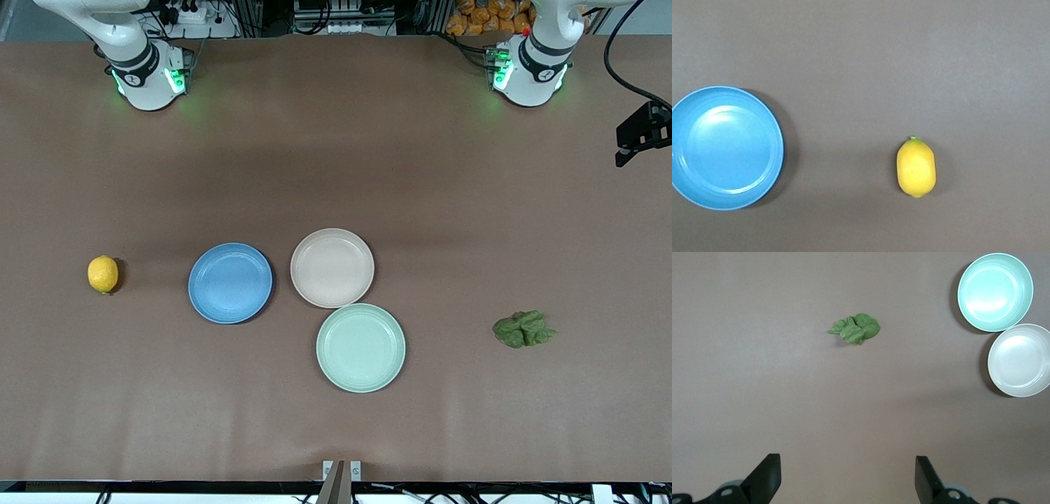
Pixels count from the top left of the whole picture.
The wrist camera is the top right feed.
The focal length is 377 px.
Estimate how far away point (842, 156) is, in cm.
61.0
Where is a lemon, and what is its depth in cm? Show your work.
Location: (918, 167)
Edges: (915, 137), (915, 197)
Size in the image = 197 - 137 = 60 px
Physical size: about 9.0 cm
Distance = focal length * physical size / size in the image = 377 * 9.0 / 60 = 56.5 cm
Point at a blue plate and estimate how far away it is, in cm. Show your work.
Location: (722, 147)
Edges: (722, 86), (722, 210)
Size in the image = 210 - 86 = 124 px
Physical size: about 19.8 cm
Distance = focal length * physical size / size in the image = 377 * 19.8 / 124 = 60.2 cm
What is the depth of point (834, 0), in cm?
59.6
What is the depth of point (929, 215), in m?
0.613
